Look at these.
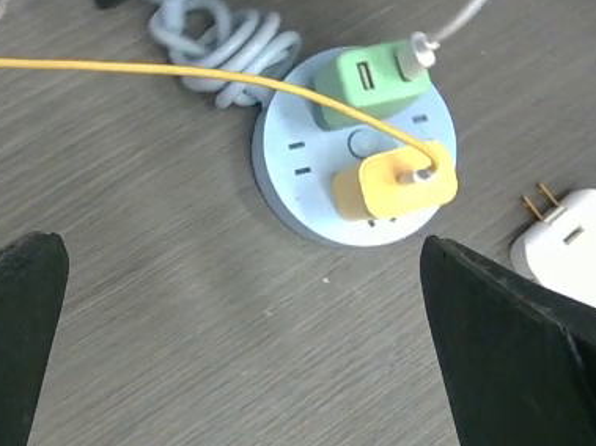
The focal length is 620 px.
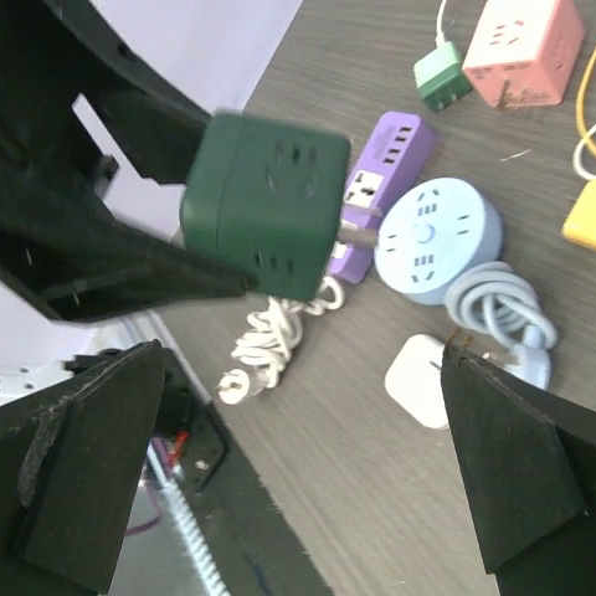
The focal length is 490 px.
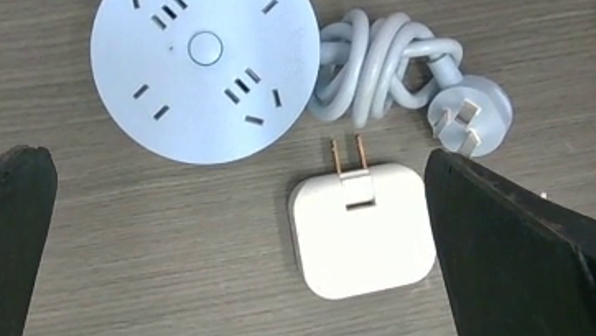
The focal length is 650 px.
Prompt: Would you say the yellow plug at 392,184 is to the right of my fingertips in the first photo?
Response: yes

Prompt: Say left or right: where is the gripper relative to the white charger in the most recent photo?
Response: left

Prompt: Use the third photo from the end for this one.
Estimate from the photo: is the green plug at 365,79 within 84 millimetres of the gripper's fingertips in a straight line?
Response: no

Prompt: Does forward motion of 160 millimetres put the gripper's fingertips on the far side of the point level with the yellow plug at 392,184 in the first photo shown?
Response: yes

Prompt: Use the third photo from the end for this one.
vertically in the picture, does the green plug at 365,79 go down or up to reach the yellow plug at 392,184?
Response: down

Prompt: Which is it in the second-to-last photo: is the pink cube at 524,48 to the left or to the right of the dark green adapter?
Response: right

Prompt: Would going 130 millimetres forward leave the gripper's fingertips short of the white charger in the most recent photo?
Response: no

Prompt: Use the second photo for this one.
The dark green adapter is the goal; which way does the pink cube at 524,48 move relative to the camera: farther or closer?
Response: closer

